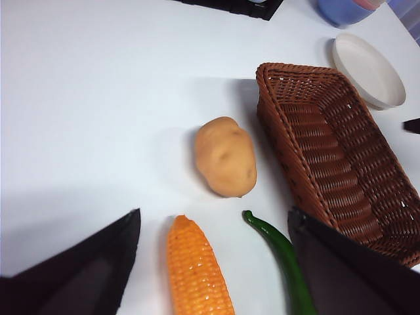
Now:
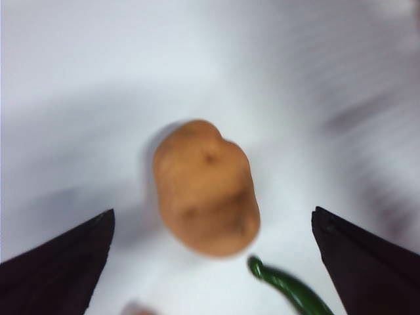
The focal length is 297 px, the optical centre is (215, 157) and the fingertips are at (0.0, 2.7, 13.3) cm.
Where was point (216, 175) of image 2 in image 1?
[238, 140]
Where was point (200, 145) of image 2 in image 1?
[229, 125]
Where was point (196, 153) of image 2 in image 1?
[227, 128]
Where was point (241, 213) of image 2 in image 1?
[250, 165]
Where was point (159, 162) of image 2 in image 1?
[204, 132]
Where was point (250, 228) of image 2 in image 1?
[253, 175]
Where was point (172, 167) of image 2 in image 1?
[214, 132]
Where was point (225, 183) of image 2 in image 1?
[243, 145]
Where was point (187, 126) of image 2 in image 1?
[221, 117]
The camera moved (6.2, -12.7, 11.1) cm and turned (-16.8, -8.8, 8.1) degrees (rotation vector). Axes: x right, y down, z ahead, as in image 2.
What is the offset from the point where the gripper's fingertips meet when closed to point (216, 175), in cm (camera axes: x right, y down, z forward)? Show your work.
In image 1: (238, 140)
Lens distortion: small
With the camera's turn undone = (238, 140) rotated by (16.8, 8.8, -8.1) degrees = (279, 40)
Parallax in y = 40 - 175 = -135 px
Pixels from centre = 40 - 157 = -117 px
Depth = (focal length * move down - pixels from centre * move ahead) / parallax = (297 * (-12.7) - (-117) * 11.1) / (-135) = (-3771.9 - (-1298.7)) / (-135) = -2473.2 / (-135) = 18.3 cm
Right of the camera = (x - centre x) * depth / focal length = (216 - 215) * 18.3 / 297 = 0.1 cm
Down from the camera = (y - centre y) * depth / focal length = (175 - 157) * 18.3 / 297 = 1.1 cm
From the fingertips = (right, down, depth) - fingertips = (0.1, 1.1, 18.3) - (0.0, 2.7, 13.3) = (0.1, -1.6, 5.0) cm
Would the fingertips close on that exact spot? no
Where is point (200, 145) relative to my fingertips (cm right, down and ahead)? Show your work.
In image 1: (229, 125)
Lens distortion: small
With the camera's turn undone = (229, 125) rotated by (16.8, 8.8, -8.1) degrees = (267, 24)
Parallax in y = 24 - 145 = -121 px
Pixels from centre = 24 - 157 = -133 px
Depth = (focal length * move down - pixels from centre * move ahead) / parallax = (297 * (-12.7) - (-133) * 11.1) / (-121) = (-3771.9 - (-1476.3)) / (-121) = -2295.6 / (-121) = 19.0 cm
Right of the camera = (x - centre x) * depth / focal length = (200 - 215) * 19.0 / 297 = -1.0 cm
Down from the camera = (y - centre y) * depth / focal length = (145 - 157) * 19.0 / 297 = -0.8 cm
From the fingertips = (right, down, depth) - fingertips = (-1.0, -0.8, 19.0) - (0.0, 2.7, 13.3) = (-1.0, -3.5, 5.7) cm
Would the fingertips close on that exact spot? no
